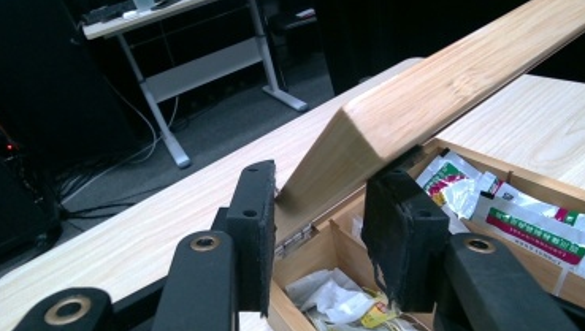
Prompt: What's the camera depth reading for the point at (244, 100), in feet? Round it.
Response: Around 8 feet.

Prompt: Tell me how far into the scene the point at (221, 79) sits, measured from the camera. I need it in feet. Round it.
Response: I'd estimate 8 feet.

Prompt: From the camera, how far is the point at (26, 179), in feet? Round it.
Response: Approximately 5 feet.

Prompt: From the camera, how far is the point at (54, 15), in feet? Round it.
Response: It's 4 feet away.

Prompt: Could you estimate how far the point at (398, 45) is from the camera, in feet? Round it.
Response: I'd say 5 feet.

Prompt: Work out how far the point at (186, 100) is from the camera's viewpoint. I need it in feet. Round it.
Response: It's about 8 feet away.

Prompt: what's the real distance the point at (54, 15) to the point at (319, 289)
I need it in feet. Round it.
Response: The distance is about 5 feet.

